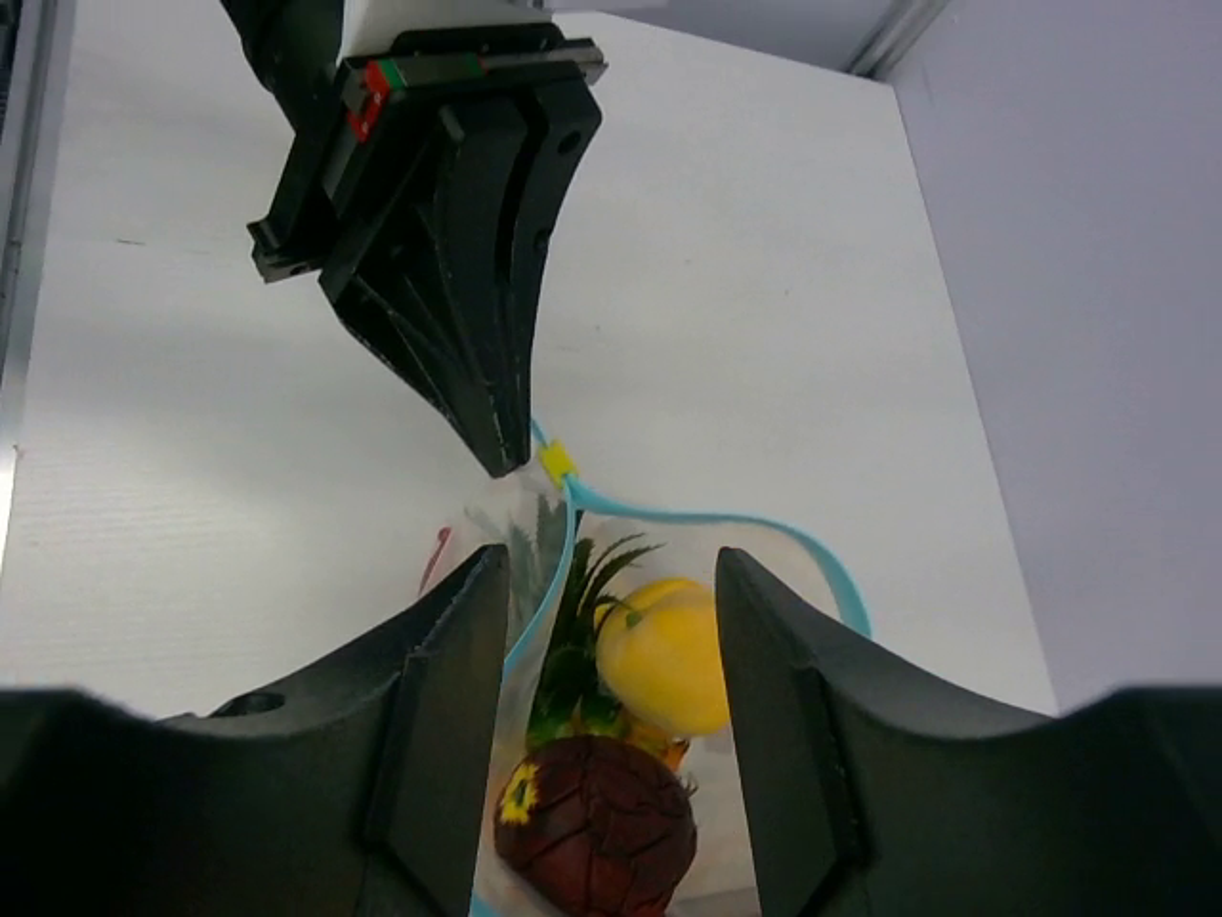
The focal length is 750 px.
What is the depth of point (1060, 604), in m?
0.590
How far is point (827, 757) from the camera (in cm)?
7.1
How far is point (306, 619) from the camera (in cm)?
41.9
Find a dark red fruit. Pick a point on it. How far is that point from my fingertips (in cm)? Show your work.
Where the fingertips would meet: at (609, 564), depth: about 14.9 cm
Dark red fruit: at (596, 830), depth: about 24.3 cm
Forward = object depth - fingertip depth = 24.3 - 14.9 = 9.4 cm
Right of the fingertips: about -0.5 cm
Down from the fingertips: about 9.9 cm
Total distance = sqrt(forward^2 + right^2 + down^2) = sqrt(9.4^2 + (-0.5)^2 + 9.9^2) = 13.7 cm
